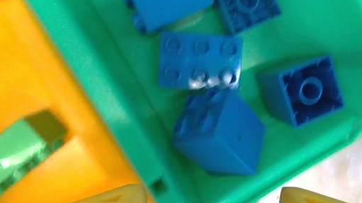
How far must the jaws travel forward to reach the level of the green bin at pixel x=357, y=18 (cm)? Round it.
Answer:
5
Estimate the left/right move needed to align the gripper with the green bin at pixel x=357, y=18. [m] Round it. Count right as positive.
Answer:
0.06
